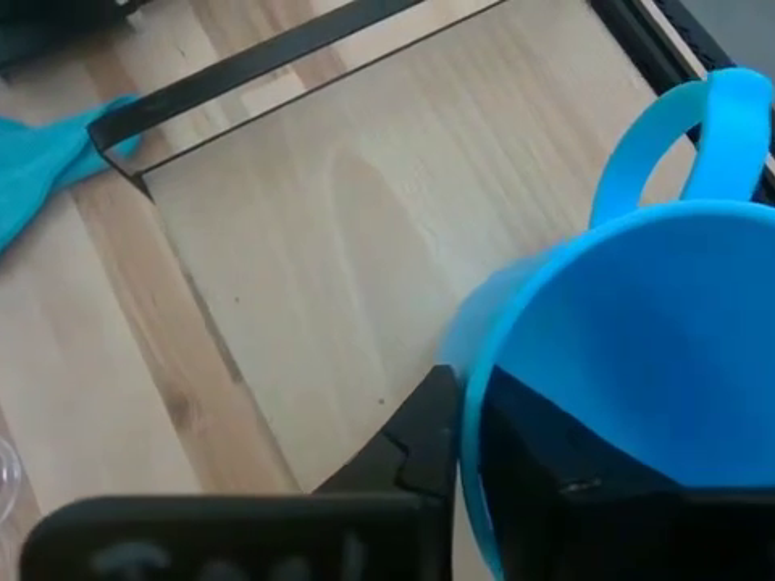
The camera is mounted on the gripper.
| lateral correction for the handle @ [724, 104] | right |
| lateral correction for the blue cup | right |
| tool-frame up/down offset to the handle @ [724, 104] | up by 55 millimetres |
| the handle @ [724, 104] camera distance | 112 millimetres |
